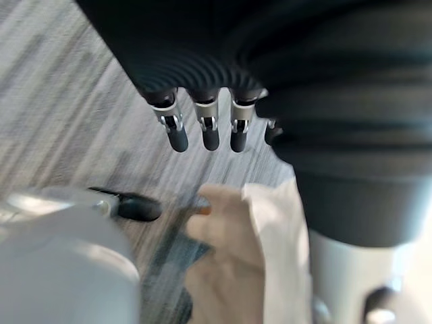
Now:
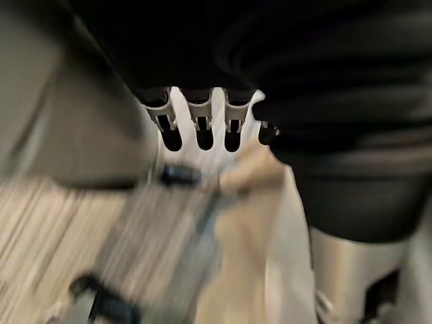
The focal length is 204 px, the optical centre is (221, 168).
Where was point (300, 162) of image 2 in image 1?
on the gripper
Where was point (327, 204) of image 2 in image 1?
on the gripper
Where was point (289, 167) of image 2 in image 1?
on the gripper
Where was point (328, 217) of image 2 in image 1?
on the gripper
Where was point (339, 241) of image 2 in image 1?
on the gripper
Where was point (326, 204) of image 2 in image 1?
on the gripper
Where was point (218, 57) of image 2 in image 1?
on the gripper
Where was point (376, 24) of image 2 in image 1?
on the gripper
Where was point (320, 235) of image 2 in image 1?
on the gripper
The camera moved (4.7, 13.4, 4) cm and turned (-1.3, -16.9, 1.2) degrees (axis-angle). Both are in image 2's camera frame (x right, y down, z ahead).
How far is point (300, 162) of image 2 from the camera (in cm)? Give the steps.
In image 1: it moves with the camera, so can't triangulate
Depth ≈ 6.5 cm
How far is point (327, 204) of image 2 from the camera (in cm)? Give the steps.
In image 1: it moves with the camera, so can't triangulate
Depth ≈ 6.5 cm
